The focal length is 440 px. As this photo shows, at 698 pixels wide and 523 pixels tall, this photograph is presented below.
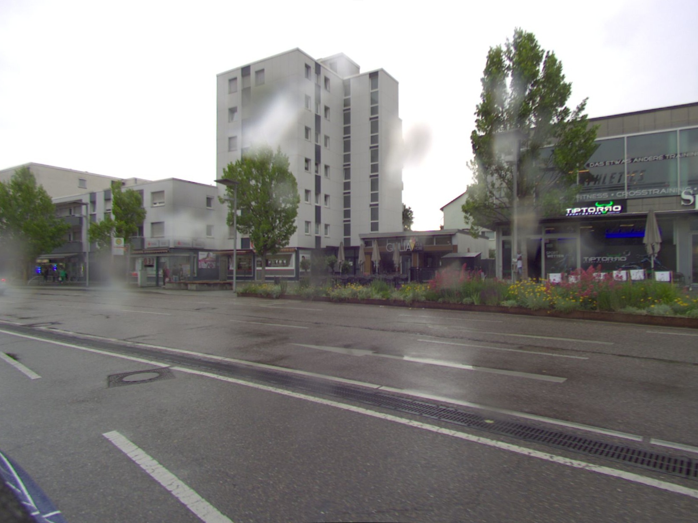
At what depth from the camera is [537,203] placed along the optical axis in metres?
21.0

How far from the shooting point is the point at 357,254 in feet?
130

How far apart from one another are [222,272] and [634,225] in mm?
34583

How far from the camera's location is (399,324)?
10245mm

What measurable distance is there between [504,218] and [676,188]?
733 centimetres

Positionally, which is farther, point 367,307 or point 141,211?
point 141,211

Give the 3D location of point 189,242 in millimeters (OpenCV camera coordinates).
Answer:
(-14562, -1708, 40246)

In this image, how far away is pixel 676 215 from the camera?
61.3 feet

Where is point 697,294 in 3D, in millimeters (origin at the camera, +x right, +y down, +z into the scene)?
(8179, 754, 9997)

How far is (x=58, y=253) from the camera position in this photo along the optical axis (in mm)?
48204

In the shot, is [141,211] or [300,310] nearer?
[300,310]

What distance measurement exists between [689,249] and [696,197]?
234 centimetres

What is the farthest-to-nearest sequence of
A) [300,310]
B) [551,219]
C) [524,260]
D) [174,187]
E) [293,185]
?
[174,187] → [293,185] → [551,219] → [524,260] → [300,310]

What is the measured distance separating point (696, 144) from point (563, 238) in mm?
6439

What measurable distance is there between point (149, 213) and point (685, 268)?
131ft

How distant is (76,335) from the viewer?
389 inches

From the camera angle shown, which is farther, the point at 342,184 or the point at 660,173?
the point at 342,184

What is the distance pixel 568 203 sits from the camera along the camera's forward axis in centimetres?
1736

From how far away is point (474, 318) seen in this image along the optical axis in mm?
10884

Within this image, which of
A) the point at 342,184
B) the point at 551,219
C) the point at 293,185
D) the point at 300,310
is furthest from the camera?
the point at 342,184

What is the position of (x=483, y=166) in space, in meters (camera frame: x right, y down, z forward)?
(6.16, -4.23, 19.73)

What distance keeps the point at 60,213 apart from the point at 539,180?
53.2m

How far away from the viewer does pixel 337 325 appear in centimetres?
1022
